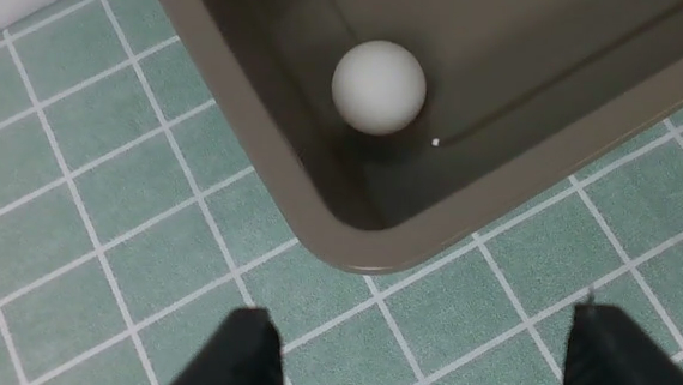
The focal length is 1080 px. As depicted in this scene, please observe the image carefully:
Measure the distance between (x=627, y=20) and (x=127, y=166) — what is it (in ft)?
0.764

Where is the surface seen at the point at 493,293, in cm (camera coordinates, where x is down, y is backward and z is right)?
(4.1, -44.1, 6.2)

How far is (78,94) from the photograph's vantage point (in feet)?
1.654

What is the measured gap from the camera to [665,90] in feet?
1.198

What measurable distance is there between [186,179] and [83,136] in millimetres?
55

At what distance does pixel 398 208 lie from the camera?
45.9cm

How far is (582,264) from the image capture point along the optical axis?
44.1 cm

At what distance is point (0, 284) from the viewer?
475 mm

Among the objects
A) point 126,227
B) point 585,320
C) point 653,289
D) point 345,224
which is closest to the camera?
point 585,320

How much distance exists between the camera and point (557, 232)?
44.8cm

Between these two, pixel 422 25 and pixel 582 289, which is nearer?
pixel 582 289

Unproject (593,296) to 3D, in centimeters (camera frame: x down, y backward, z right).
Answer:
(4.2, -43.5, 10.2)

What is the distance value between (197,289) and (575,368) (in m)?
0.361

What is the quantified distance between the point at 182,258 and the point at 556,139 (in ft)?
0.589

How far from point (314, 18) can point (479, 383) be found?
0.183 metres

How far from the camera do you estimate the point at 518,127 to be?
466 millimetres

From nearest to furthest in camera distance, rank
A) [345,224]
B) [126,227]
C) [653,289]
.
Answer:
[345,224] < [653,289] < [126,227]

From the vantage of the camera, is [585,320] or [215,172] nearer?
[585,320]

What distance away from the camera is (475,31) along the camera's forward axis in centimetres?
48.5

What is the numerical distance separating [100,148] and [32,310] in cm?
7.6

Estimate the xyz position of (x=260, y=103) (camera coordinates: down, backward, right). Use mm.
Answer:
(-32, -384, -29)

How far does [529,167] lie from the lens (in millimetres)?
361

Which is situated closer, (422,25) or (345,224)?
(345,224)
